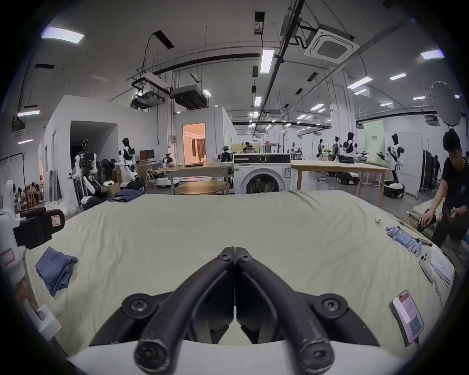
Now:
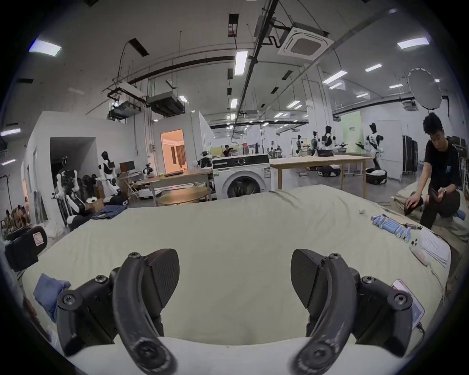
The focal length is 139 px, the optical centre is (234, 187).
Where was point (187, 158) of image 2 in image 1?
[207, 152]
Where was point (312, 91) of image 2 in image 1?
[336, 96]
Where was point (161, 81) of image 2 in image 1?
[186, 74]
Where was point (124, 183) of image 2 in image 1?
[142, 171]
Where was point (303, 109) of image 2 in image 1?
[327, 113]
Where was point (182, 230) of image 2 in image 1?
[198, 219]
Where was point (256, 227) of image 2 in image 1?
[273, 224]
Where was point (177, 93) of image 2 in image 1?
[201, 87]
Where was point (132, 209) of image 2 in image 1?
[149, 195]
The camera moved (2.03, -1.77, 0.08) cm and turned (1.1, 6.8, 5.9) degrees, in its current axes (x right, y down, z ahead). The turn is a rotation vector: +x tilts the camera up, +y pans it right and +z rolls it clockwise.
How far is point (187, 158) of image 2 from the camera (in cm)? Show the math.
Match in image 1: (207, 152)
Lens distortion: small
Corrected for the turn = (207, 152) rotated by (-1.1, -6.8, -5.9) degrees = (186, 158)
Parallax in x = 186 - 187 = -1 px, too small to triangulate
Depth ≈ 603.8 cm
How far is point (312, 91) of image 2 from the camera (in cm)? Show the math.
Match in image 1: (336, 96)
Lens distortion: too large to triangulate
Depth ≈ 484.2 cm
